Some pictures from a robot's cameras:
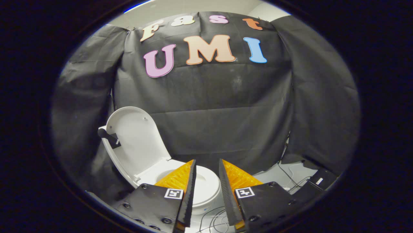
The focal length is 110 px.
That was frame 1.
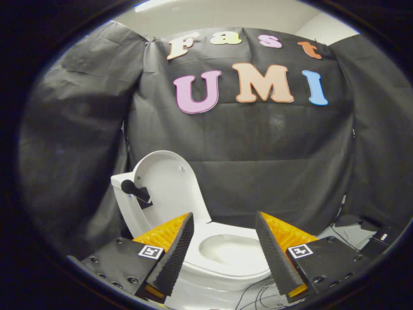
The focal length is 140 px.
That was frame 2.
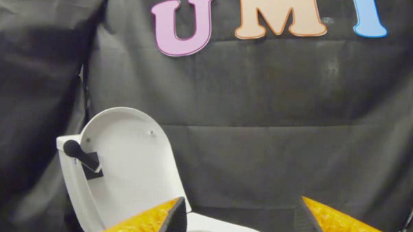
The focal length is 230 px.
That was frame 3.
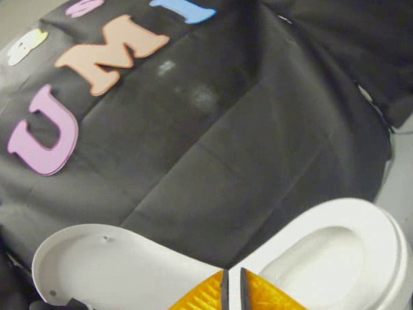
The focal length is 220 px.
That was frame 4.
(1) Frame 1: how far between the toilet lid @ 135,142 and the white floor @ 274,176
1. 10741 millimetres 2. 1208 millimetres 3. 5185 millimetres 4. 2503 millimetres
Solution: 2
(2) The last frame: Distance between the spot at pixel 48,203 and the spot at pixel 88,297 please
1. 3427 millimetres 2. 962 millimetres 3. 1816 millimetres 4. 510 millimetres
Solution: 4
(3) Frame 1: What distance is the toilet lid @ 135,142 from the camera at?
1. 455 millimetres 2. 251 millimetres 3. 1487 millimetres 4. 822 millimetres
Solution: 1
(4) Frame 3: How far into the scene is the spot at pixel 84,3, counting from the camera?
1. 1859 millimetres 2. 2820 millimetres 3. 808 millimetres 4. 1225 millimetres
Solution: 3
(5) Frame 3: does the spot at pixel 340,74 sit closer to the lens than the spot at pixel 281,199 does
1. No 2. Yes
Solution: 2
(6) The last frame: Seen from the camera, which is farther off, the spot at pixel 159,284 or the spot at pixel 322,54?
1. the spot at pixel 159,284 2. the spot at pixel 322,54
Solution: 2
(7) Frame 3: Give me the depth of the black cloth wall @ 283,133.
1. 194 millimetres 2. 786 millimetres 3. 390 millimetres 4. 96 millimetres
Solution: 2
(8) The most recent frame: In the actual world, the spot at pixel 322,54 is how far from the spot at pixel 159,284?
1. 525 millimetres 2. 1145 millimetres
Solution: 2
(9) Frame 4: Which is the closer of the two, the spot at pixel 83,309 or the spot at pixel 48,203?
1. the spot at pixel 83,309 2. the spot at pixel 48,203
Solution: 1
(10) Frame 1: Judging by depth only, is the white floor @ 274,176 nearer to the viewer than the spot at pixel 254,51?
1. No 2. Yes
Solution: 1
